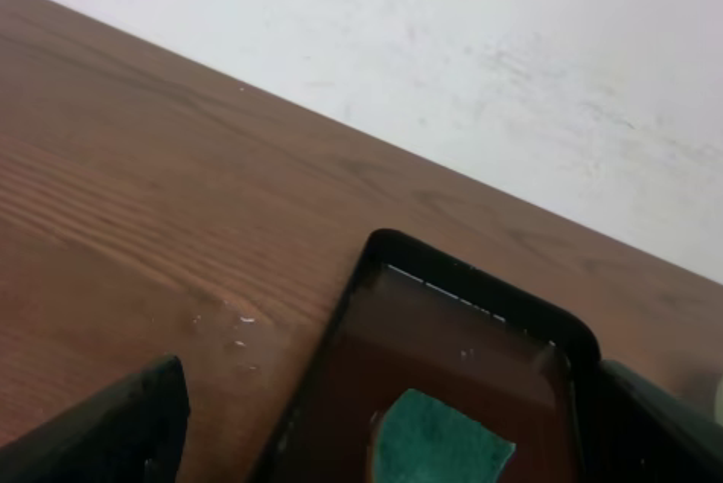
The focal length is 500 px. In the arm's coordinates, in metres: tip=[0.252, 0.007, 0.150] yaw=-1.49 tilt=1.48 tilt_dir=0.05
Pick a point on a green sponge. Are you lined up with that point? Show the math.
Green sponge: at (436, 447)
Spot straight below the gripper: below the image
Offset right in the image ≈ 0.086 m
Offset up in the image ≈ 0.091 m
Image right, in the arm's axes = (cos(yaw), sin(yaw)) = (cos(-1.49), sin(-1.49)) = (0.081, -0.997)
Image up, in the arm's axes = (-sin(yaw), cos(yaw)) = (0.997, 0.081)
Move = offset right * image right + offset up * image up = 0.086 * (0.081, -0.997) + 0.091 * (0.997, 0.081) = (0.098, -0.078) m
New position = tip + move = (0.252, 0.007) + (0.098, -0.078) = (0.350, -0.071) m
Length of the move = sqrt(0.098^2 + (-0.078)^2) = 0.125 m
Lined up (within 0.02 m)? 0.125 >= 0.02, so no
